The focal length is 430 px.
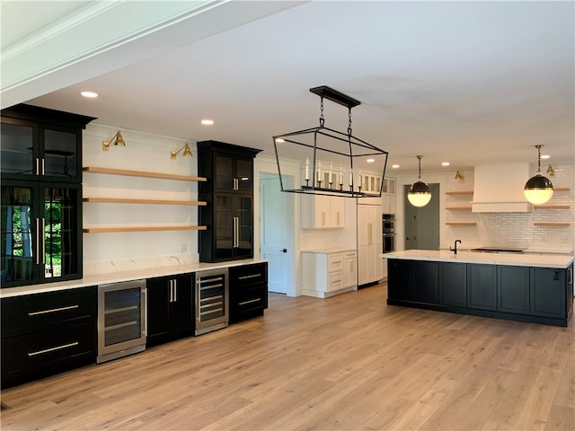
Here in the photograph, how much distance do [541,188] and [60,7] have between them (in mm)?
6233

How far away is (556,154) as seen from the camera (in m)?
7.32

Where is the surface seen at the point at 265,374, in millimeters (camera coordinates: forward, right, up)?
(4070, -206, -1494)

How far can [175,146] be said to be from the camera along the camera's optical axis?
229 inches

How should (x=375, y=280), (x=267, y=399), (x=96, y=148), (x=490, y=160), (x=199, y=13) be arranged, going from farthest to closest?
(x=375, y=280)
(x=490, y=160)
(x=96, y=148)
(x=267, y=399)
(x=199, y=13)

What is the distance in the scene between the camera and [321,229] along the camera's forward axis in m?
8.62

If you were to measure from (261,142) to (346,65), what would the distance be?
314cm

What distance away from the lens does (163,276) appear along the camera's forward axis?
195 inches

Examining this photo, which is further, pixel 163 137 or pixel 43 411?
pixel 163 137

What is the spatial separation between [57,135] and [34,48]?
210cm

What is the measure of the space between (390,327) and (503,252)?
3614 mm

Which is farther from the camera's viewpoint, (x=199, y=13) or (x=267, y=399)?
(x=267, y=399)

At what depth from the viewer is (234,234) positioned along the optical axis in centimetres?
632

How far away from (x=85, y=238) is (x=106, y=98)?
5.89ft

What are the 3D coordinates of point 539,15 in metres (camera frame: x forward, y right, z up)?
(2.25, 1.30, 1.03)

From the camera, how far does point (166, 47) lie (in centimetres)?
190

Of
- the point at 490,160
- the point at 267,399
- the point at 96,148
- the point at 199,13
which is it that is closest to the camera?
the point at 199,13

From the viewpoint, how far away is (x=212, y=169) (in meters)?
5.98

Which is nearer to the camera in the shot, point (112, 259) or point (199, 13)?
point (199, 13)

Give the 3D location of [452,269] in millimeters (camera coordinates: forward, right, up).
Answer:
(6617, 2511, -828)

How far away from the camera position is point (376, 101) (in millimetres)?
3859

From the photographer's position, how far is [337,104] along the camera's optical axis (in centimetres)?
399

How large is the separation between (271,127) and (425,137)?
209cm
